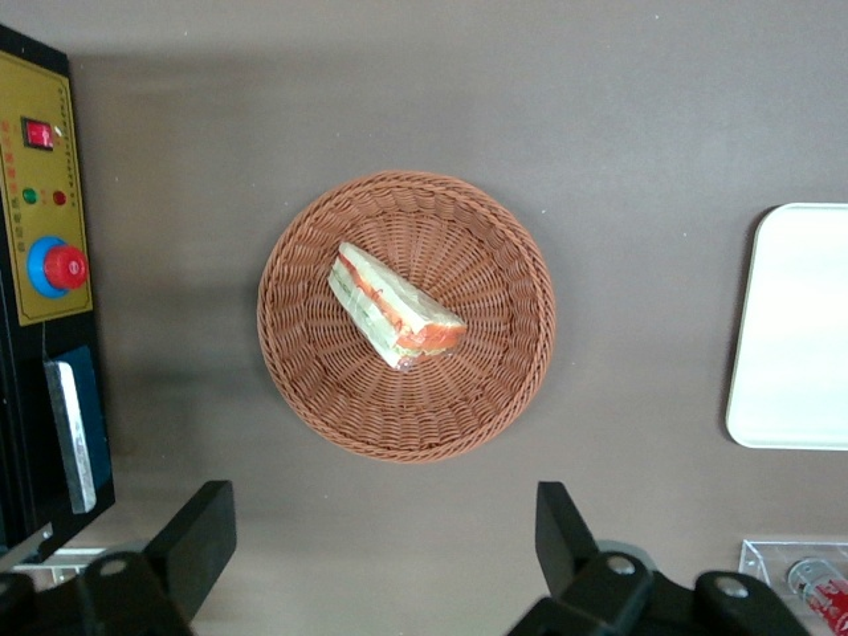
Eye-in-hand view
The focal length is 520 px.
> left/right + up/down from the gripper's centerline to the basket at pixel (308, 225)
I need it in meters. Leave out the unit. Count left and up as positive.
[0.100, 0.091]
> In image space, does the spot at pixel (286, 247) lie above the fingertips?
yes
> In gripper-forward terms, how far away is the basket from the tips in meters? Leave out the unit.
0.346
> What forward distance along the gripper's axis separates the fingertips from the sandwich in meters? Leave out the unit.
0.290
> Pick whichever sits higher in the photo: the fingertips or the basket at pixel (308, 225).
the basket at pixel (308, 225)
